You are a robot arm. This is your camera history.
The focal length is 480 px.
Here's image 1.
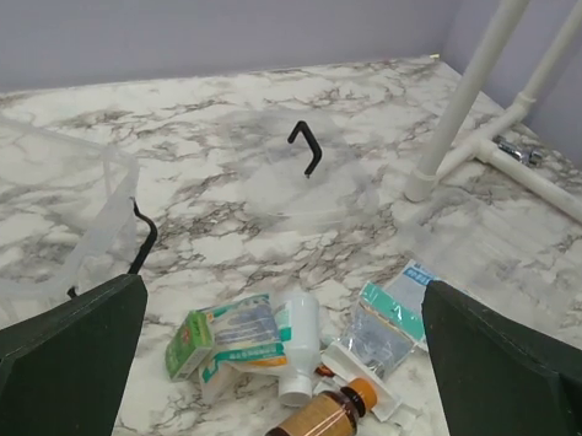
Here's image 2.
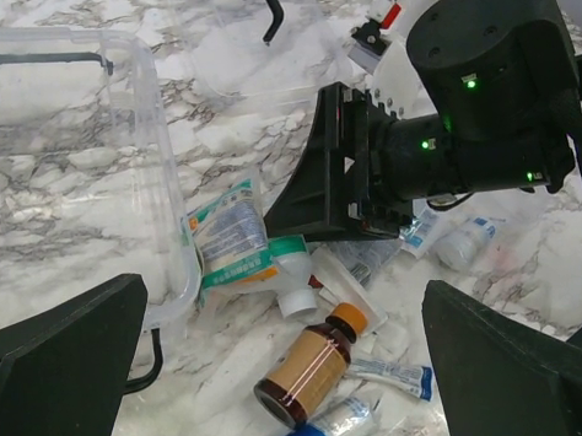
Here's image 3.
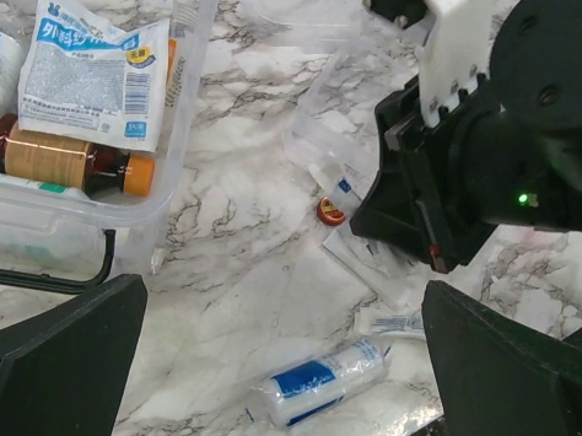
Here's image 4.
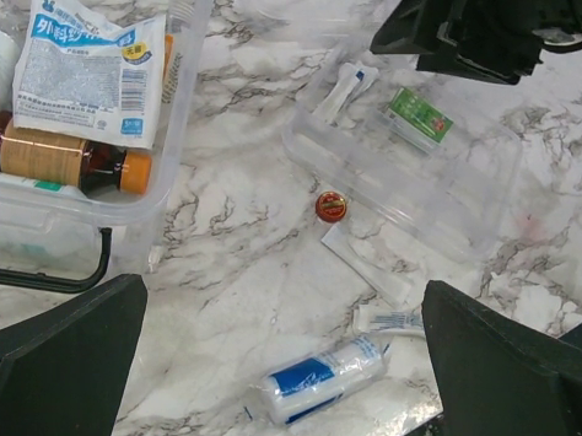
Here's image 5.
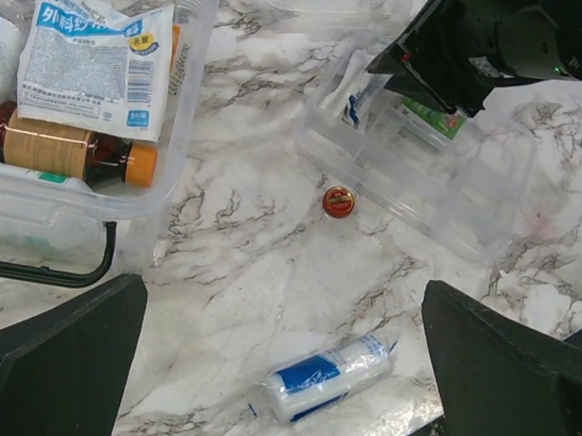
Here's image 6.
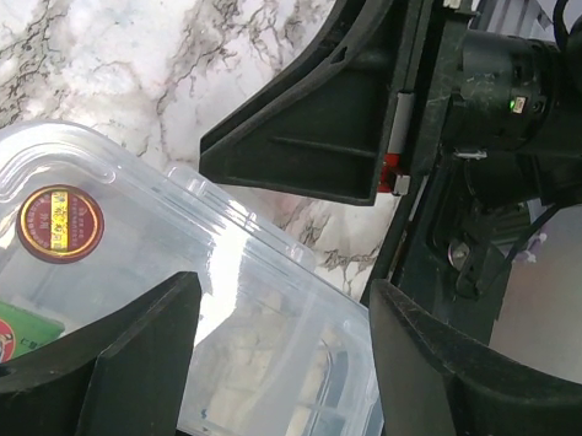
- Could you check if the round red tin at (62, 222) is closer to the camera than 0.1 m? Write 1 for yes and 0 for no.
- 0
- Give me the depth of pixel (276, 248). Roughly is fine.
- ~0.18 m.
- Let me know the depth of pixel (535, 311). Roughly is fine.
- ~0.49 m.
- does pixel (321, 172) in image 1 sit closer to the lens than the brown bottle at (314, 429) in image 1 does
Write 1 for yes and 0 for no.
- 0
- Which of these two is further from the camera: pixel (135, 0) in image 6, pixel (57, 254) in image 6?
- Pixel (135, 0) in image 6.
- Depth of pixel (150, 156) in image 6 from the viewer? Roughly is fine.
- ~0.30 m.
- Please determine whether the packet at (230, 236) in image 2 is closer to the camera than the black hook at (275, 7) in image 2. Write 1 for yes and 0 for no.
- 1
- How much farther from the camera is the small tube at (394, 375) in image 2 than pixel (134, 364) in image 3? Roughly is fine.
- 0.07 m.
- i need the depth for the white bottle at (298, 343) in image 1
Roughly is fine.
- ~0.42 m.
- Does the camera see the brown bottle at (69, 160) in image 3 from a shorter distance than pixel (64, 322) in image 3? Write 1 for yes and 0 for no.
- 0
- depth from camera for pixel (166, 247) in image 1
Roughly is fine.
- ~0.52 m.
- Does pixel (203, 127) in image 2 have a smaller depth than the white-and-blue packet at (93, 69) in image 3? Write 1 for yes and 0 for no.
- 0
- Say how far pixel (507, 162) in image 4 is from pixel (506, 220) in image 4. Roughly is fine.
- ~0.07 m.
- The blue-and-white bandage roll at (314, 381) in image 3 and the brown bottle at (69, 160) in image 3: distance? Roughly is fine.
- ~0.22 m.
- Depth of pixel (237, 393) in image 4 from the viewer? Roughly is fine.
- ~0.32 m.
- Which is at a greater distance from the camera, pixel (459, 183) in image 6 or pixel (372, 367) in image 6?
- Pixel (459, 183) in image 6.
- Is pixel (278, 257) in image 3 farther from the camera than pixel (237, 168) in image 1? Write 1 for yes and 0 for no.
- 0
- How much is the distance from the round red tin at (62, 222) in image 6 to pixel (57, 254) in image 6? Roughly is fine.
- ~0.01 m.
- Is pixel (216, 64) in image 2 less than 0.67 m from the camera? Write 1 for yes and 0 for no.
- 1
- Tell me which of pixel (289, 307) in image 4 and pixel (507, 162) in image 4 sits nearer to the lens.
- Pixel (289, 307) in image 4.
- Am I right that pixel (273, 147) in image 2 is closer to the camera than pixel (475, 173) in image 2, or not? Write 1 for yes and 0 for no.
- 0
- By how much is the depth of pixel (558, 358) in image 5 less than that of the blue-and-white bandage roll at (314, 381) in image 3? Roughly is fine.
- 0.23 m.
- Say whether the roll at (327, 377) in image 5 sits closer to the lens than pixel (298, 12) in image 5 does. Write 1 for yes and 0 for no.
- 1
